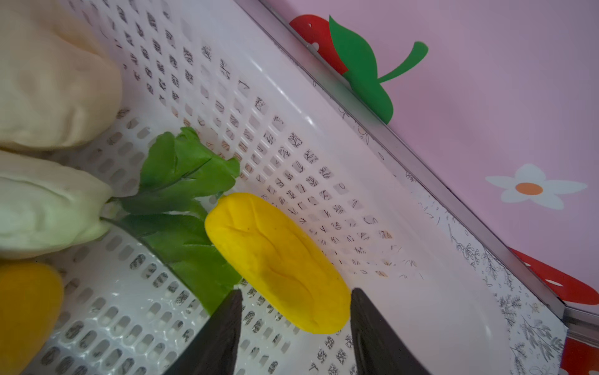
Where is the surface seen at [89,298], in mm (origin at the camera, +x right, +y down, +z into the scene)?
(-135, 71, 137)

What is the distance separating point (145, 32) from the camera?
4.27 inches

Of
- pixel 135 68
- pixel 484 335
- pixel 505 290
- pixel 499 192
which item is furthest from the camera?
pixel 505 290

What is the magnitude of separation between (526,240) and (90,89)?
43.4cm

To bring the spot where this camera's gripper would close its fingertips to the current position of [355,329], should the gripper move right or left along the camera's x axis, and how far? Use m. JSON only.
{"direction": "right", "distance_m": 0.026}

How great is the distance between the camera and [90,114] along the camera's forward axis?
4.48 inches

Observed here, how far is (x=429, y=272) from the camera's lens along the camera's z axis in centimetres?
11.2

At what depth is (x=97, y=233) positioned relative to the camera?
124 mm

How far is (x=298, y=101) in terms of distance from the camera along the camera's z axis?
0.09 meters

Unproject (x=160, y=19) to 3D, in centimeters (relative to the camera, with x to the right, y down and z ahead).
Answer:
(-6.2, -7.0, 9.6)

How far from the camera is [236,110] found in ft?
0.37

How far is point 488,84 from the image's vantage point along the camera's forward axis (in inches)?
6.39

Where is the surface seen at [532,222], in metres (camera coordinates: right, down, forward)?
(0.265, 0.043, 0.236)

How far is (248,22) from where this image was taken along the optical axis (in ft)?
0.27

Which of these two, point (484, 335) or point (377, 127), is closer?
point (484, 335)

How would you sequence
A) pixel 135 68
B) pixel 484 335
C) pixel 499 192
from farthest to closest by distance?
pixel 499 192 > pixel 135 68 > pixel 484 335

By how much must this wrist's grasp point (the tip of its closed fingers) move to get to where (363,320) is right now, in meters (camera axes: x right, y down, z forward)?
(0.025, -0.004, -0.018)

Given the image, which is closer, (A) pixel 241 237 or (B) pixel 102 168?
(A) pixel 241 237

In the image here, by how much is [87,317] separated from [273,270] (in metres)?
0.13

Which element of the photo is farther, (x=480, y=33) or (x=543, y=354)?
(x=543, y=354)

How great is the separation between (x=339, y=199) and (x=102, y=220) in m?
0.14

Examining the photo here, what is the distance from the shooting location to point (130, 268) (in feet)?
0.48

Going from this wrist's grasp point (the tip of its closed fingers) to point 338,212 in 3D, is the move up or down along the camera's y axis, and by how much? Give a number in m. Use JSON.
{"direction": "up", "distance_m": 0.034}

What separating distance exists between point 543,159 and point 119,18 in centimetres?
32.1

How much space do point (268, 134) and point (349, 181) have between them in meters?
0.05

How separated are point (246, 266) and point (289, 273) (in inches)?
1.03

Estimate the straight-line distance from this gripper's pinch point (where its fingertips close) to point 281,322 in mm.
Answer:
96
